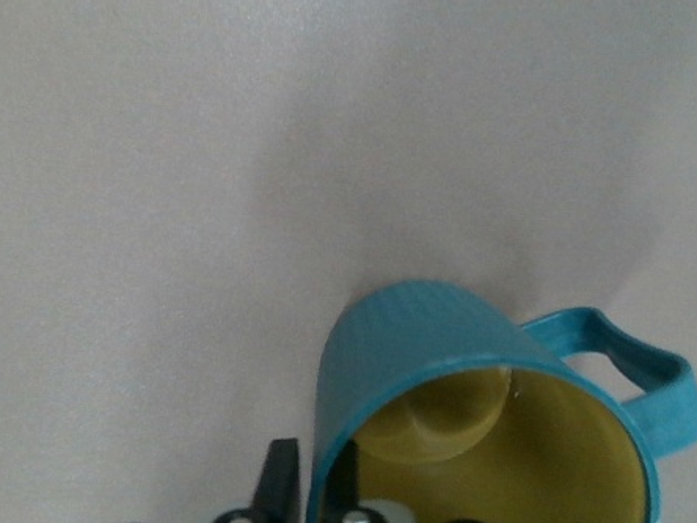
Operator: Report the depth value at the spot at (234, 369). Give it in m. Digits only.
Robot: 0.231
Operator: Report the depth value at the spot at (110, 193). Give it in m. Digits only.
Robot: 0.215
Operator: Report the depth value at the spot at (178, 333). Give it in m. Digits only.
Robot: 0.227
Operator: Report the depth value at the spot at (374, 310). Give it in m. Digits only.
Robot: 0.203
